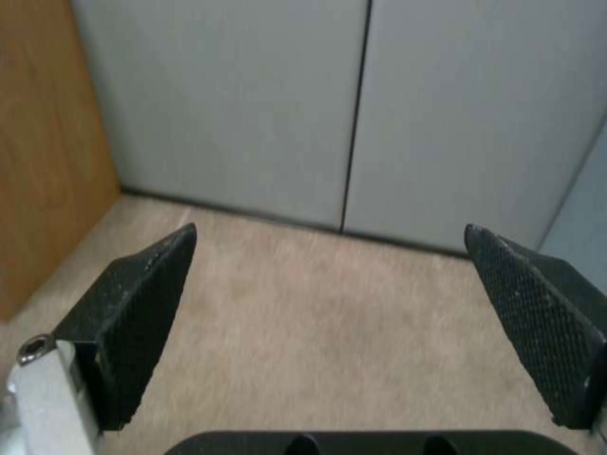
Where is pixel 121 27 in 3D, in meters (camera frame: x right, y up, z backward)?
(-0.311, 0.255, -0.516)

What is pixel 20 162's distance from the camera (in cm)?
48.3

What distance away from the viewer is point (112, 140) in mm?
639

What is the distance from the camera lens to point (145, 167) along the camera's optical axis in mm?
657

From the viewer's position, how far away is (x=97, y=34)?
1.741 feet

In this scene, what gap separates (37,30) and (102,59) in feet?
0.296

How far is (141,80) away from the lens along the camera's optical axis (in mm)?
557

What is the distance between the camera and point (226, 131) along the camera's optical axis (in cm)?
57.4

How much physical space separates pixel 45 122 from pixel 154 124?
16.8cm

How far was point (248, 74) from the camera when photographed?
20.15 inches

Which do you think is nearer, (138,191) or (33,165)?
(33,165)

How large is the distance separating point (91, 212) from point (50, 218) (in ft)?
0.279

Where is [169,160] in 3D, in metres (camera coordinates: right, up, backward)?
(-0.280, 0.104, -0.634)

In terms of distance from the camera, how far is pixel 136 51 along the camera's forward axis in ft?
1.745

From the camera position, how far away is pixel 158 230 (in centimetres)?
64.6

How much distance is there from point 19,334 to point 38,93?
29.5cm

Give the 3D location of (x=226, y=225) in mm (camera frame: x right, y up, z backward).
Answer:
(-168, 2, -660)

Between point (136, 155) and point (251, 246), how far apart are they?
28.6cm

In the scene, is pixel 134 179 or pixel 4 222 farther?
pixel 134 179
